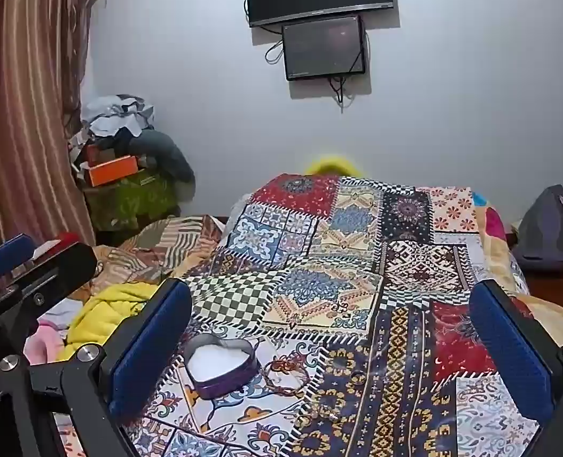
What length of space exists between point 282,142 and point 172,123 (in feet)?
2.387

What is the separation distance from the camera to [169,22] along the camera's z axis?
161.4 cm

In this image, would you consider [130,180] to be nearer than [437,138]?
No

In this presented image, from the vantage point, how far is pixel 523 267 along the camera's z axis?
47.24 inches

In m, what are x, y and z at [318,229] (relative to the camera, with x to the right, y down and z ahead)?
(0.099, 0.002, 0.880)

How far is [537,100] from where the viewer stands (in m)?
1.148

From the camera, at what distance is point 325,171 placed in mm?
1698

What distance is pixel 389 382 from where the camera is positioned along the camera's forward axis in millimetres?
374

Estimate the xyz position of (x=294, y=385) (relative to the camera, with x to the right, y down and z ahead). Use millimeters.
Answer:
(10, 203, 390)

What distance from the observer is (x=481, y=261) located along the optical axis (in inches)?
26.56

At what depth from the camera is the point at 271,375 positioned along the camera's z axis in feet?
1.347

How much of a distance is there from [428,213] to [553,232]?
0.896 m

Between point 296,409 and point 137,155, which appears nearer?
point 296,409

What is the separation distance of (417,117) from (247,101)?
0.892 m

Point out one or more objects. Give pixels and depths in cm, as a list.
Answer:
- grey bag (548, 228): 116.1 cm

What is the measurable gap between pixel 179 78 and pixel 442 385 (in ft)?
6.375

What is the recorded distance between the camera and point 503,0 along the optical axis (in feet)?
3.281
